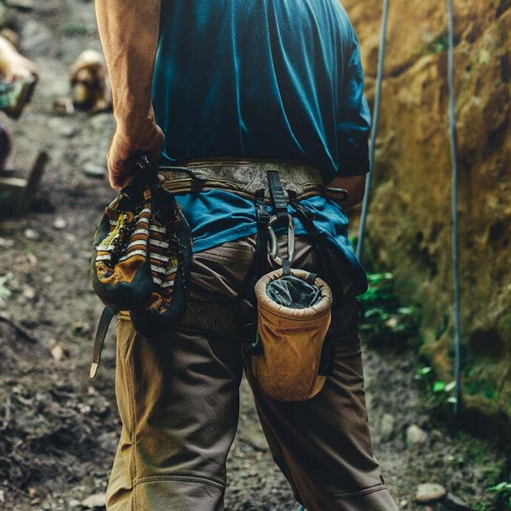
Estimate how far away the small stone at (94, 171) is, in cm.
572.3
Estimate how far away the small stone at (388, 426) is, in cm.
310.5
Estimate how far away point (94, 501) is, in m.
2.68
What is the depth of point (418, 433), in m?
3.01
